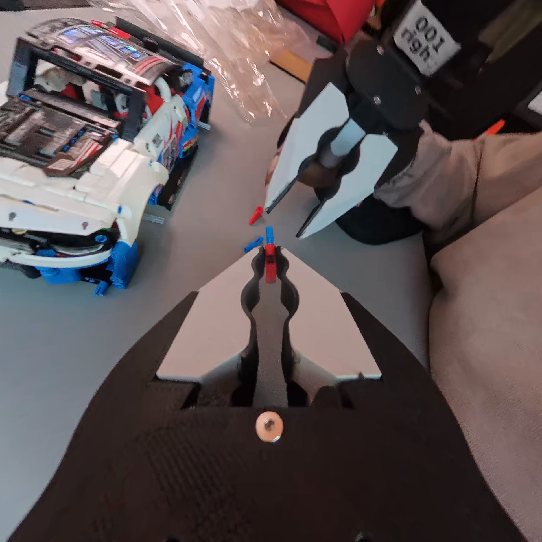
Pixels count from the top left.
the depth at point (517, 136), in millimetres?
258 mm
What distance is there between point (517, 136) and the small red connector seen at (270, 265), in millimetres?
338 mm
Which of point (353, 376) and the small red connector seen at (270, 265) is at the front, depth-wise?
point (353, 376)
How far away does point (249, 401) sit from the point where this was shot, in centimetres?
14.1 cm
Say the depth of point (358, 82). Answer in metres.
0.161 m
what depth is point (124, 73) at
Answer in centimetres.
15.6 cm
